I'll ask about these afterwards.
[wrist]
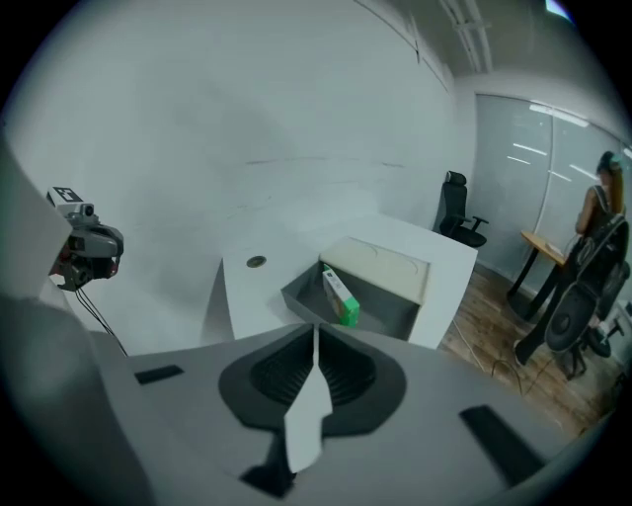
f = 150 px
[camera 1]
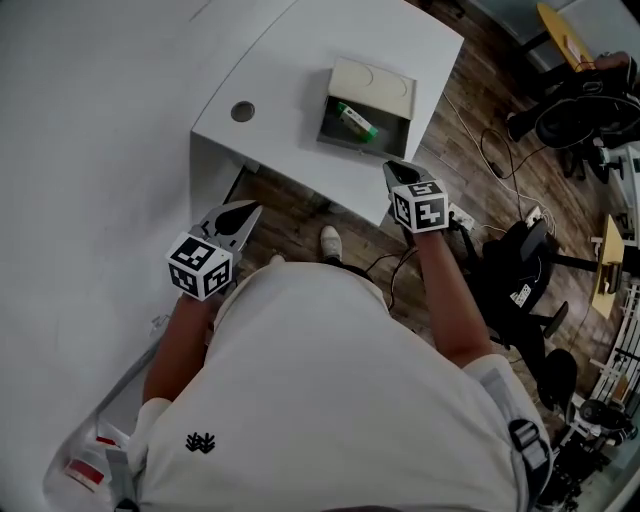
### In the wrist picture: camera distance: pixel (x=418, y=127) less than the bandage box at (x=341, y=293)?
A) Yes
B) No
B

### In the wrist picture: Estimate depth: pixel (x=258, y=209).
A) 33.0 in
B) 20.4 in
B

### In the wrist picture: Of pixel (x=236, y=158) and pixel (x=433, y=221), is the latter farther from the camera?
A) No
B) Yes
B

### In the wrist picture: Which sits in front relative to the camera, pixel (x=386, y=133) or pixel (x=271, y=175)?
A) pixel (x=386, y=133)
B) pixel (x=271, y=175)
B

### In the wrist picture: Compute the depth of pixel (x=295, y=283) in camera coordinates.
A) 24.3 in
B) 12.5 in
B

